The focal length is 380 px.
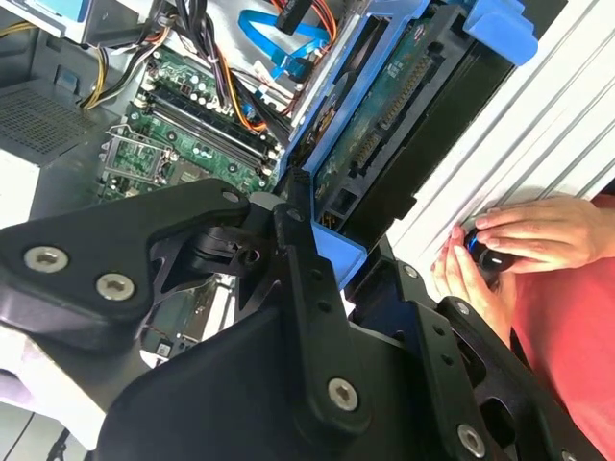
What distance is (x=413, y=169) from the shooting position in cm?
11.4

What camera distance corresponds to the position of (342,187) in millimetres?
124

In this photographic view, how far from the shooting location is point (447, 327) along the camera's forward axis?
95mm

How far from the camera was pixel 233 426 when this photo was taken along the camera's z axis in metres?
0.058

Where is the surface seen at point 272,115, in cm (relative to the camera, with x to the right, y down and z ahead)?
(-3.1, -10.6, 35.8)

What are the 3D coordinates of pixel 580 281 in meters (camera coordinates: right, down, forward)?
(0.414, 0.080, 0.568)

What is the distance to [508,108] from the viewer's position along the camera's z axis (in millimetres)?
426

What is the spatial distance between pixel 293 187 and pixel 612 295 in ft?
2.013

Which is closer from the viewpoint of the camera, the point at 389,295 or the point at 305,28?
the point at 389,295

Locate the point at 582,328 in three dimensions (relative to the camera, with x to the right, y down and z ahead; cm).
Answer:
(41.9, 15.2, 57.0)

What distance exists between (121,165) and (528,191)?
0.497 m

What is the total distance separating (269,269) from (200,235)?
0.067 feet

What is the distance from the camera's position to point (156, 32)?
1.161ft

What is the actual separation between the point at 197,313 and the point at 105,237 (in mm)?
413

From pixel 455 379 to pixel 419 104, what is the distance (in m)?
0.071

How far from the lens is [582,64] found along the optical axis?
0.401 meters

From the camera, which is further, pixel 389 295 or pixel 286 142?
pixel 286 142

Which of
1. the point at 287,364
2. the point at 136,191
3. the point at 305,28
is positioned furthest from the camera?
the point at 136,191

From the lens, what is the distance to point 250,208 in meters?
0.116

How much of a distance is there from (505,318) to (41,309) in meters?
0.554

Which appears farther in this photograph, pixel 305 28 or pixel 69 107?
pixel 69 107

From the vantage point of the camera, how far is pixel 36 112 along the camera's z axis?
349mm

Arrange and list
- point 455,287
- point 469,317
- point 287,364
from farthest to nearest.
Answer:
point 455,287, point 469,317, point 287,364
